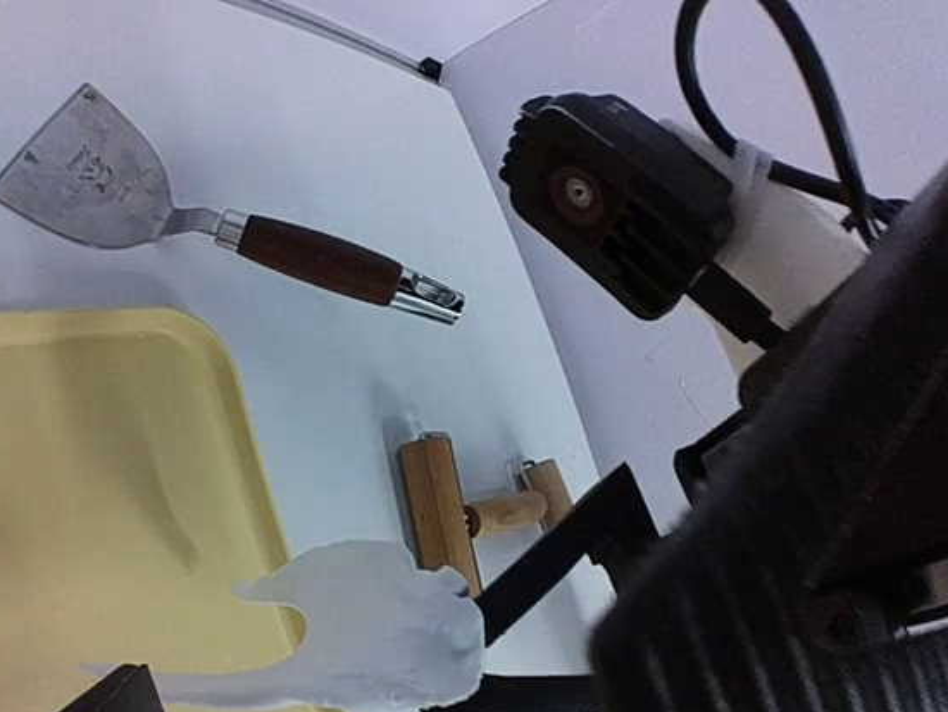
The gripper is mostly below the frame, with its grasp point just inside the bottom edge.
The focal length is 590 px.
lateral correction for the spatula: left
required lateral move for the tray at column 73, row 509: left
the spatula approach depth from the gripper tips: 19.0 cm
the tray along-axis offset from the gripper tips: 9.3 cm
